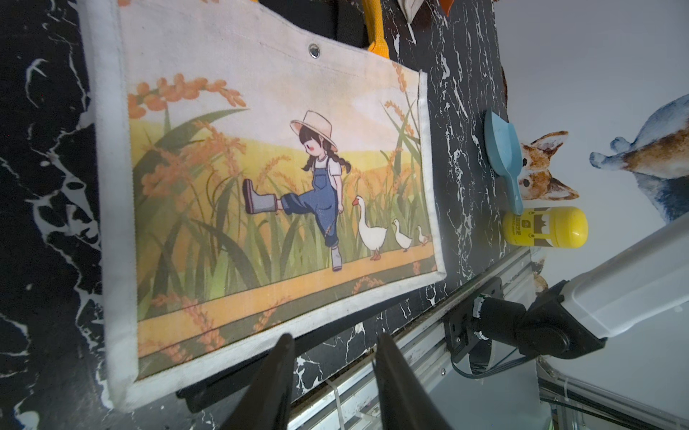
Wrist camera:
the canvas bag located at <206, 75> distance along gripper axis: 12.6 centimetres
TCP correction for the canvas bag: 9.0 centimetres to the left, 9.1 centimetres up
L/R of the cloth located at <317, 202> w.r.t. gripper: left
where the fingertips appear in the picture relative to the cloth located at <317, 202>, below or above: below
